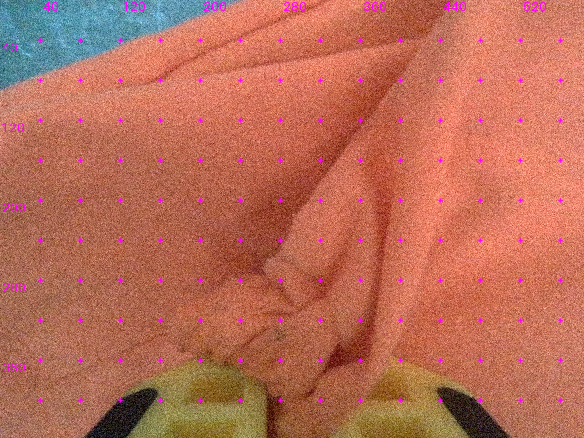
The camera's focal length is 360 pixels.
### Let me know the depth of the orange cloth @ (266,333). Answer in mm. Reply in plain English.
The depth is 67 millimetres.

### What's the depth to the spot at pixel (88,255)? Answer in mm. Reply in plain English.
I'd say 84 millimetres.

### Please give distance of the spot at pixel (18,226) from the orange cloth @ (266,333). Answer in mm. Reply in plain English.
Around 61 millimetres, point to point.

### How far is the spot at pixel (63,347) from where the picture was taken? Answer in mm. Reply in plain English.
The spot at pixel (63,347) sits about 87 millimetres away.

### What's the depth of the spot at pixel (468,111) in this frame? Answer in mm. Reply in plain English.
It's 79 millimetres away.

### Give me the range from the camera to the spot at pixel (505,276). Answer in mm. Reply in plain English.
Depth: 89 millimetres.

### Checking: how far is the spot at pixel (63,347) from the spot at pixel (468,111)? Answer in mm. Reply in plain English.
Around 111 millimetres.

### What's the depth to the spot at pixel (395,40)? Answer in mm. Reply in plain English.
Around 79 millimetres.

